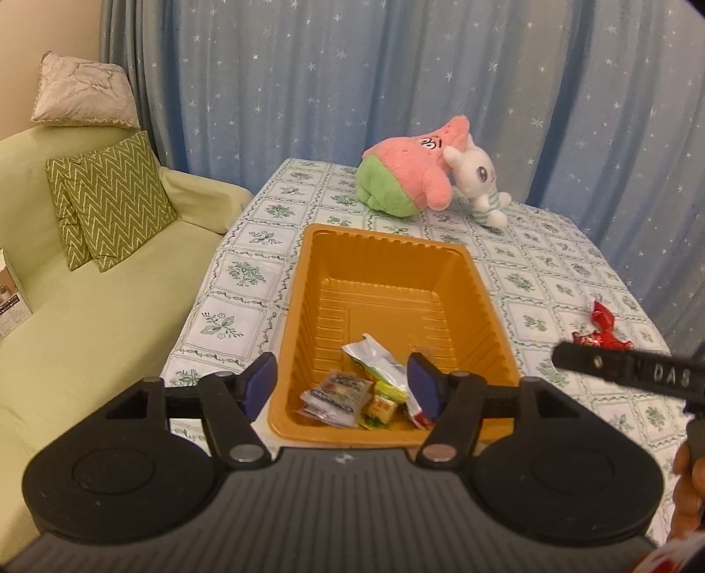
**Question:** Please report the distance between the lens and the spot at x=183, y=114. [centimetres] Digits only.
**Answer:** 103.2

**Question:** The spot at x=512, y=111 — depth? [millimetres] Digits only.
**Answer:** 669

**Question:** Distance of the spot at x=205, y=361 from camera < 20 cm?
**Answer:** Nope

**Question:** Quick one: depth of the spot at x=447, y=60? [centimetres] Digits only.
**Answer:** 68.4

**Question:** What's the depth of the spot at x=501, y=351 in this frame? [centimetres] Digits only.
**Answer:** 28.4

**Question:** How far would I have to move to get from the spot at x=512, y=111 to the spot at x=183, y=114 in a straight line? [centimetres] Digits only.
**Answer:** 111.1

